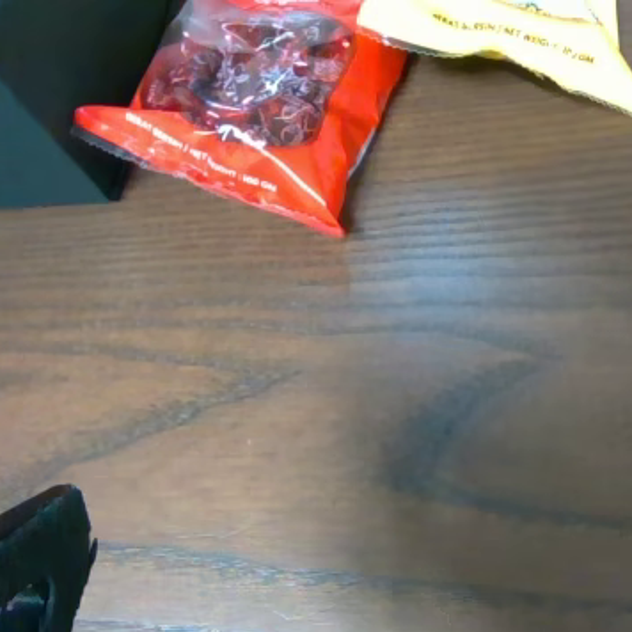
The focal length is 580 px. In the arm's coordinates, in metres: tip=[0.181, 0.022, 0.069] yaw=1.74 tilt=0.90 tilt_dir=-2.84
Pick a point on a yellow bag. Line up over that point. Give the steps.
Yellow bag: pixel (551, 34)
Going straight down, the gripper lands at: (406, 560)
Offset right in the image ≈ 0.062 m
Offset up in the image ≈ 0.175 m
Image right, in the arm's axes = (cos(yaw), sin(yaw)) = (cos(1.74), sin(1.74)) = (-0.168, 0.986)
Image up, in the arm's axes = (-sin(yaw), cos(yaw)) = (-0.986, -0.168)
Move = offset right * image right + offset up * image up = 0.062 * (-0.168, 0.986) + 0.175 * (-0.986, -0.168) = (-0.183, 0.032) m
New position = tip + move = (0.181, 0.022) + (-0.183, 0.032) = (-0.002, 0.054) m
Distance to move = sqrt((-0.183)^2 + 0.032^2) = 0.186 m
Lined up already (within 0.02 m)? 0.186 >= 0.02, so no
